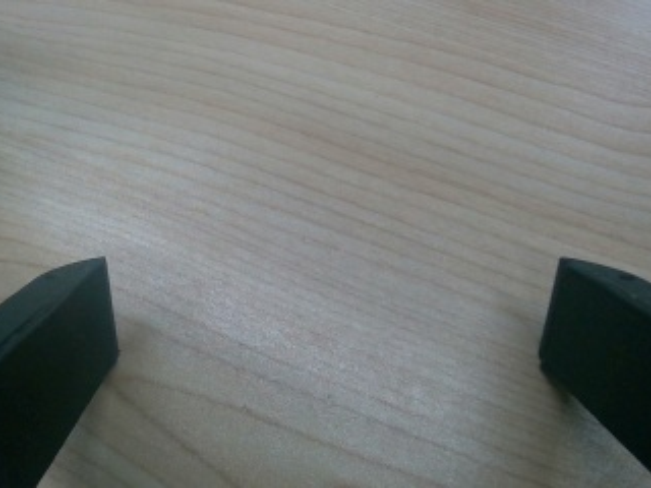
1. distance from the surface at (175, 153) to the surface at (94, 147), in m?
Roughly 0.023 metres in a straight line.
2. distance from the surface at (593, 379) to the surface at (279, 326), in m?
Roughly 0.059 metres in a straight line.
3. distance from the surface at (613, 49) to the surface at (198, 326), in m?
Roughly 0.152 metres in a straight line.
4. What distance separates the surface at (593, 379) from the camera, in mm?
Estimated at 78 millimetres.
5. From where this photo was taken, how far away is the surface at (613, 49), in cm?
14.7 centimetres from the camera.
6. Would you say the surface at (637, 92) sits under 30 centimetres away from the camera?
yes
